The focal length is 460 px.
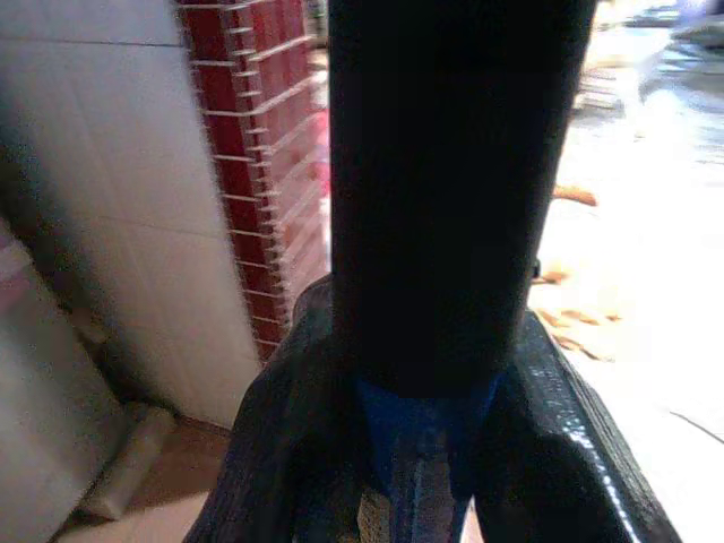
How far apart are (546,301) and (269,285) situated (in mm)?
811

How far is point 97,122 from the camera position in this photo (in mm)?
546

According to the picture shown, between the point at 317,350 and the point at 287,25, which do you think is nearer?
the point at 317,350

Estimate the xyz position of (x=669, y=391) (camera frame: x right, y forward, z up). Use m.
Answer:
(0.651, 0.963, -0.266)

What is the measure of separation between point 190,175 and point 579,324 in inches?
37.30

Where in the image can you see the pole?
(447, 205)

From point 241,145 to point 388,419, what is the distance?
47.8 centimetres

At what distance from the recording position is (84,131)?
1.844 ft

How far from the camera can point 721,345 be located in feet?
3.449

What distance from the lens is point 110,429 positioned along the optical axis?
0.840m

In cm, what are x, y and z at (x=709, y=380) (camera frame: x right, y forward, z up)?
(74.9, 98.0, -24.6)

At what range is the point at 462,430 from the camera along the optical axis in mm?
61

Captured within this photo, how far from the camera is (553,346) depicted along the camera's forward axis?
6.8cm

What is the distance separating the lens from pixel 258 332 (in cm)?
69.5

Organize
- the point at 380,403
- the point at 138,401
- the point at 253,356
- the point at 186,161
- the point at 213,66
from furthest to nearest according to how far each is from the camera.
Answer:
1. the point at 138,401
2. the point at 253,356
3. the point at 186,161
4. the point at 213,66
5. the point at 380,403

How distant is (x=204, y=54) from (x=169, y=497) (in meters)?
0.782

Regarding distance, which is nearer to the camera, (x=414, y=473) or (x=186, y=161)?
(x=414, y=473)

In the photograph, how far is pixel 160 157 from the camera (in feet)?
1.791
